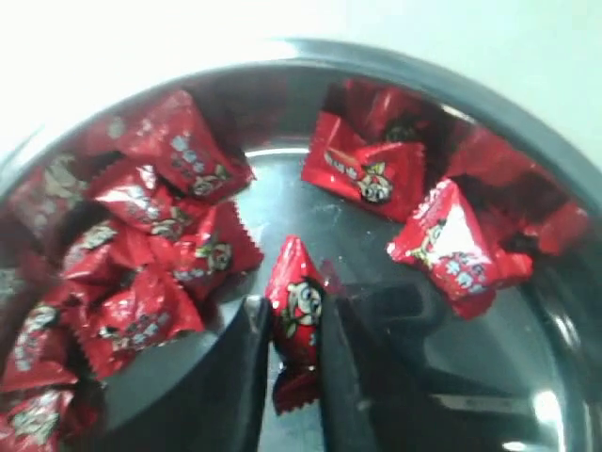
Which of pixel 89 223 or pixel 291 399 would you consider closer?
pixel 291 399

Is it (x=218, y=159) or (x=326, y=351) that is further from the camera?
(x=218, y=159)

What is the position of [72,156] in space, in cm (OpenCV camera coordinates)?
(-7.6, -1.7, 15.6)

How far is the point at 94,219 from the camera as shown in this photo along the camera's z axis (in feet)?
0.55

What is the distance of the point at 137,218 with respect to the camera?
15.9cm

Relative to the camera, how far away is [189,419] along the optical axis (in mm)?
66

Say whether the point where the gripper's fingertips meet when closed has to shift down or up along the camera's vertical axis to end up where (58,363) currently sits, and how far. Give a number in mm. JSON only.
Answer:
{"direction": "down", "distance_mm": 21}

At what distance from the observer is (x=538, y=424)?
0.14m

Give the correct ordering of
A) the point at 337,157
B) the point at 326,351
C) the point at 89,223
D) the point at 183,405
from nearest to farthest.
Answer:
1. the point at 183,405
2. the point at 326,351
3. the point at 337,157
4. the point at 89,223

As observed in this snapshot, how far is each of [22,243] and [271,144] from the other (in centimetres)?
9.5

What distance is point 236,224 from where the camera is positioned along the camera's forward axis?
0.15 m

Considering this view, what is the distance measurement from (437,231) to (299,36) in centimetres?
9.3

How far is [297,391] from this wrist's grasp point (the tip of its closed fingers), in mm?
16

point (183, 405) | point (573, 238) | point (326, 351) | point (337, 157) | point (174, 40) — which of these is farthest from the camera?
point (174, 40)

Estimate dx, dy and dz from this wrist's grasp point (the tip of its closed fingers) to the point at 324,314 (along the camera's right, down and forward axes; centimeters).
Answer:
(0.6, -0.7, -1.4)

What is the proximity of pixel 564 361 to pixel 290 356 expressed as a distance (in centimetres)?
8.7

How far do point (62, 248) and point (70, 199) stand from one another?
20 mm

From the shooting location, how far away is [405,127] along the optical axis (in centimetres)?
14.0

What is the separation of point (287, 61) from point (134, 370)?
0.391 feet

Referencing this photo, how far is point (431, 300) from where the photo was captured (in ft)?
0.49

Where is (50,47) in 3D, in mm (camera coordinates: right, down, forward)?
(-107, -68, 200)

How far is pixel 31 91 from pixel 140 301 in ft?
0.36

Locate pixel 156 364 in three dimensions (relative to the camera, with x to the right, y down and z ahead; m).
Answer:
(-0.051, 0.056, 0.165)

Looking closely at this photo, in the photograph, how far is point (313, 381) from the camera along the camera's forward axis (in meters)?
0.11

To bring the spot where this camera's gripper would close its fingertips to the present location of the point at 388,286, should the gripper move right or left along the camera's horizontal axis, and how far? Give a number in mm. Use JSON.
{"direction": "right", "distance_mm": 30}

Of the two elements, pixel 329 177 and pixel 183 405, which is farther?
pixel 329 177

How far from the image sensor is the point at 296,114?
152 millimetres
